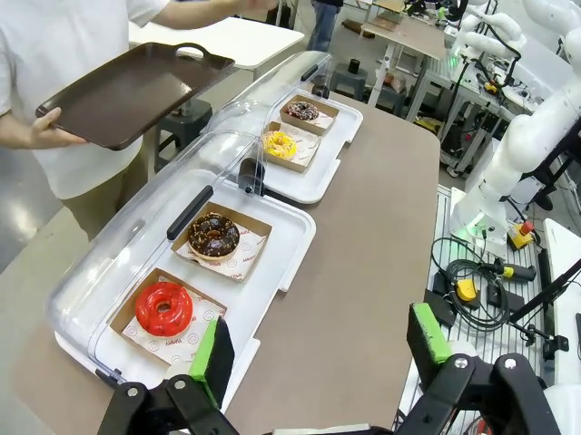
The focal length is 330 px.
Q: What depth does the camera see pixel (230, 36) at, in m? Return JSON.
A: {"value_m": 1.336}
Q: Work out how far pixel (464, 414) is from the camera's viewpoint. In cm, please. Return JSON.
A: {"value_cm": 58.6}
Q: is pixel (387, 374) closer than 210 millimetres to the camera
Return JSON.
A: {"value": false}
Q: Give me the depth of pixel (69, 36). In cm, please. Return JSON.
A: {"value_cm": 47.7}
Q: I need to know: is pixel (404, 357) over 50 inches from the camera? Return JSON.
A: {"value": false}
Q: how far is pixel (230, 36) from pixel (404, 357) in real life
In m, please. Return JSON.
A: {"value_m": 1.441}
